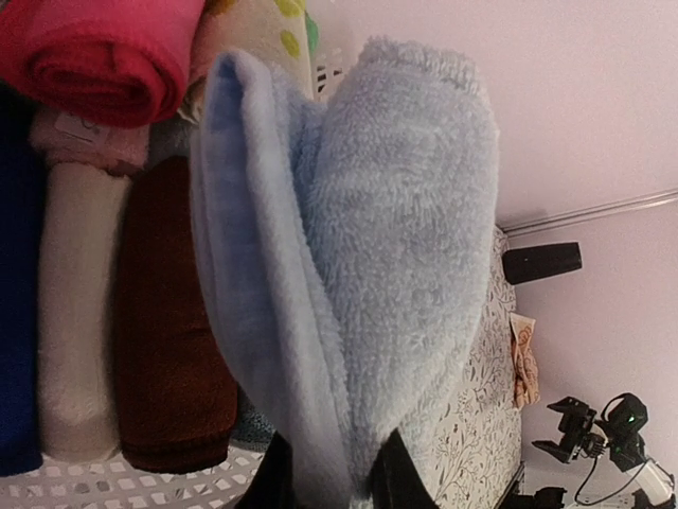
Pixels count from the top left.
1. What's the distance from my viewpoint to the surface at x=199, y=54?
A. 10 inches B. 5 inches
B.
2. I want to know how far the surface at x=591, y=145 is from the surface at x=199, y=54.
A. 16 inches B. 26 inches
B.
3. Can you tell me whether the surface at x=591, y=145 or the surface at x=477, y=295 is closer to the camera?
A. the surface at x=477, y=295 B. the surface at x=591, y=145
A.
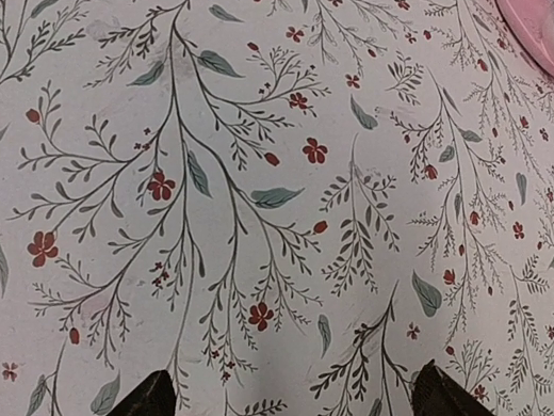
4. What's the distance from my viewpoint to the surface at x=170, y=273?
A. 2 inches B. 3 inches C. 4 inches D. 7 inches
D.
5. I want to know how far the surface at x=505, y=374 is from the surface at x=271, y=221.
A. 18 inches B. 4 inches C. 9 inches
C.
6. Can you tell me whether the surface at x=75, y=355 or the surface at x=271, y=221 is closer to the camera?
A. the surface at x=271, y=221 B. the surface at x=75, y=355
B.
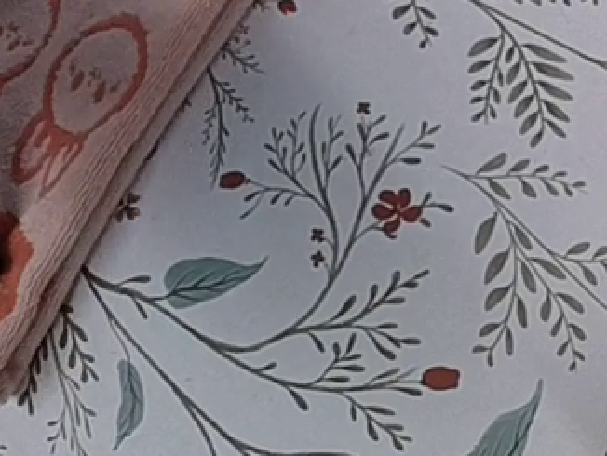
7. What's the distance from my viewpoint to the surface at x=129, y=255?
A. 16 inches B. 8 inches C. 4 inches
B.
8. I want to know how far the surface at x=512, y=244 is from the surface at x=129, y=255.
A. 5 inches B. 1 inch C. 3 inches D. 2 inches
A.
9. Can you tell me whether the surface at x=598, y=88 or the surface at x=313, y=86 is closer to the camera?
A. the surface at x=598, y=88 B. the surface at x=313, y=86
A.
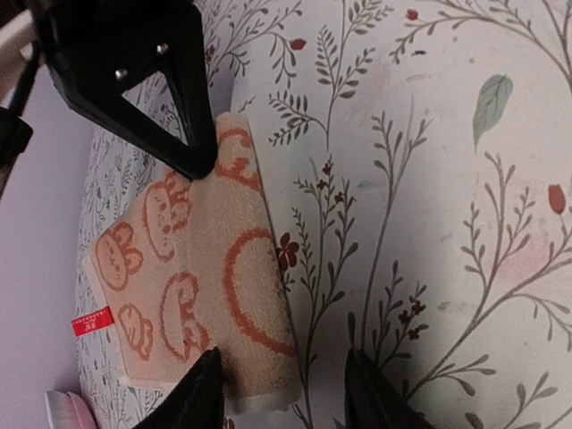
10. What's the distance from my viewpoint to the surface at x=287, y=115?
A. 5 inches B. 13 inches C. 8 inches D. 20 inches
A.
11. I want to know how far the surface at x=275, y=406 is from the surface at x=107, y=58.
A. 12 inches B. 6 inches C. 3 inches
B.
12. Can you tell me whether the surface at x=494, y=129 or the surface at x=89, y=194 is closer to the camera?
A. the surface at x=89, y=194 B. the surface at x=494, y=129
B.
